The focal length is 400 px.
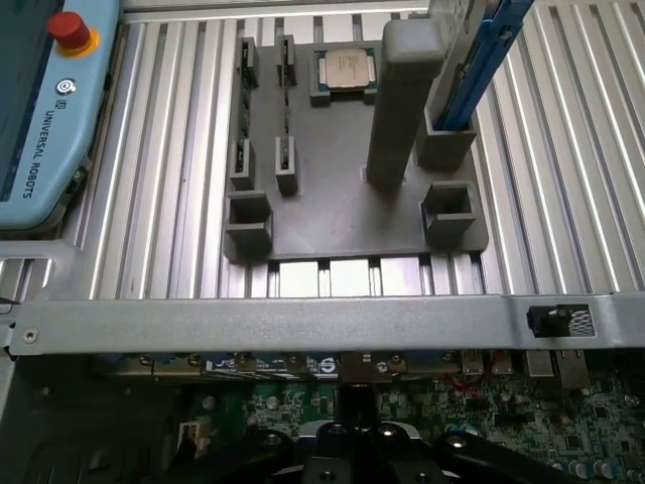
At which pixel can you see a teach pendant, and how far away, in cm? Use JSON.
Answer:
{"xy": [40, 111], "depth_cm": 32.6}

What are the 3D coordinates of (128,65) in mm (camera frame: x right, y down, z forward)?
(-192, -180, 390)

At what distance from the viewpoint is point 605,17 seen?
1.331 ft

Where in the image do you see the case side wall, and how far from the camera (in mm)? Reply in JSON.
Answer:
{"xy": [302, 323], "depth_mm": 122}

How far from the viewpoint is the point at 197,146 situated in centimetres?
35.6

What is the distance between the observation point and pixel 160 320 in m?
0.12

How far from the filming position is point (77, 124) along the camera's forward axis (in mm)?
320

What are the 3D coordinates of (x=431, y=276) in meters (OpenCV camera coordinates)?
(0.085, 0.023, 0.307)

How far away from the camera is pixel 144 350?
0.398 ft

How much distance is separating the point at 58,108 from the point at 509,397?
0.40m

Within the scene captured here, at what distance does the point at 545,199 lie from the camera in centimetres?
33.0

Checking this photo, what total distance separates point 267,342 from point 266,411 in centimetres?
15.7

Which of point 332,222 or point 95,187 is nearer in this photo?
point 332,222

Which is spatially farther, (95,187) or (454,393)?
(95,187)

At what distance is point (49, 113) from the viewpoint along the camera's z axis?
325 millimetres

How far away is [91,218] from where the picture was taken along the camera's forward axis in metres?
0.33

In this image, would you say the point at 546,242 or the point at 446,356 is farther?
the point at 546,242

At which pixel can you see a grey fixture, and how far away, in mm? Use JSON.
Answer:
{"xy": [343, 202], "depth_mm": 326}

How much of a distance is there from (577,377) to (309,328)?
0.632ft

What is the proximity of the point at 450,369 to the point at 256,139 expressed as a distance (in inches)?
10.28

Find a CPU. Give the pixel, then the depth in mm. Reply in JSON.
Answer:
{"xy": [348, 69], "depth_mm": 359}
